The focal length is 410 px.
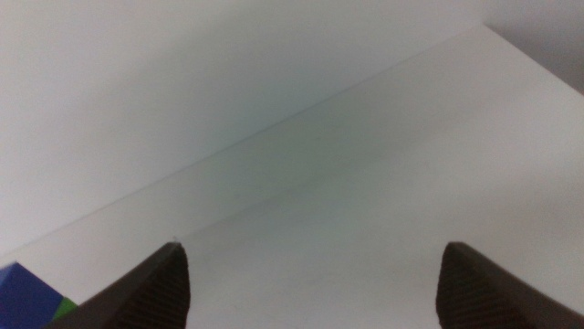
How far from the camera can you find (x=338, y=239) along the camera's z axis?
0.395 meters

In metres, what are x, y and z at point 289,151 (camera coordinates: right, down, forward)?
(0.005, -0.021, 0.568)

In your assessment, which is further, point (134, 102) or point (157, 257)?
point (134, 102)

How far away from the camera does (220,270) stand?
44.1 centimetres

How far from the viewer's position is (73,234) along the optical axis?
26.99 inches

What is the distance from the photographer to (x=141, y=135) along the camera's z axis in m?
0.644

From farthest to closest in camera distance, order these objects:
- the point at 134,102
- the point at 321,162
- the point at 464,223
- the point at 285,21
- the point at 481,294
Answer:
1. the point at 134,102
2. the point at 285,21
3. the point at 321,162
4. the point at 464,223
5. the point at 481,294

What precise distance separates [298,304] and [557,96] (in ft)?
1.048

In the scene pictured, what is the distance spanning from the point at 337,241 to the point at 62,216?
0.544 meters

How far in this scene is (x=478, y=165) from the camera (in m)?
0.384

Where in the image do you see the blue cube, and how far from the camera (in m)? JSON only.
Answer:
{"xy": [26, 297], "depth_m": 0.316}

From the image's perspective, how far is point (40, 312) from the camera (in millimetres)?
321

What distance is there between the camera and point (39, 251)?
69.3cm

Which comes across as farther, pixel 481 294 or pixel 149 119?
pixel 149 119

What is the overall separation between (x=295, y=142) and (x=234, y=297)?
251mm

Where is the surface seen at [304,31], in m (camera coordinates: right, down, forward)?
(0.025, -0.186, 0.570)

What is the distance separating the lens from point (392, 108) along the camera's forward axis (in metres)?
0.527

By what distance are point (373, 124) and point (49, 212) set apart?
566 mm
